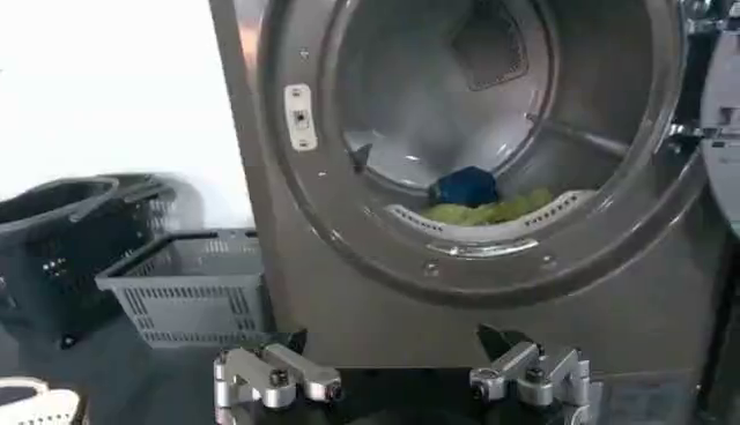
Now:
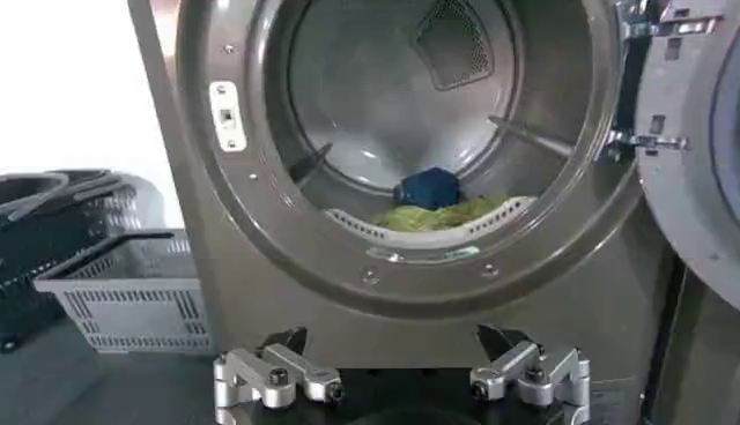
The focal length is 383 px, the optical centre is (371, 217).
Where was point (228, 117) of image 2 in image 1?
[301, 118]
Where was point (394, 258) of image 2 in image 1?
[454, 251]
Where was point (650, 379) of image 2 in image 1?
[706, 372]
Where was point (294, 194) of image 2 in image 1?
[361, 191]
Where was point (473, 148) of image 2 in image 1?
[506, 147]
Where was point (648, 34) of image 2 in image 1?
[714, 29]
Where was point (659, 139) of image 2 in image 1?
[724, 130]
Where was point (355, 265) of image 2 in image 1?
[417, 258]
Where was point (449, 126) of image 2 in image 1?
[484, 125]
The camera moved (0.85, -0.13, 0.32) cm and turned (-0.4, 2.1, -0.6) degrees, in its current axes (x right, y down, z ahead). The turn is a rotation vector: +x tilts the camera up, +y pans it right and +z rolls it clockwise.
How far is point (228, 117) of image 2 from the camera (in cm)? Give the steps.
In image 1: (301, 118)
Lens distortion: small
Without the rotation = (301, 118) rotated by (0.4, -2.1, 0.6) degrees = (287, 114)
Disparity in x = 287 - 228 = 59 px
Pixels from centre = 287 - 371 = -84 px
Depth = (focal length × move right - pixels from centre × move ahead) / disparity = (383 × 0.85 - (-84) × 0.32) / 59 = (325.55 - (-26.88)) / 59 = 352.43 / 59 = 6.0 cm
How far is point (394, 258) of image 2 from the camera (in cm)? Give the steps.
In image 1: (454, 251)
Lens distortion: small
Without the rotation = (454, 251) rotated by (0.4, -2.1, 0.6) degrees = (439, 249)
Disparity in x = 439 - 394 = 45 px
Pixels from centre = 439 - 371 = 68 px
Depth = (focal length × move right - pixels from centre × move ahead) / disparity = (383 × 0.85 - 68 × 0.32) / 45 = (325.55 - 21.76) / 45 = 303.79 / 45 = 6.8 cm
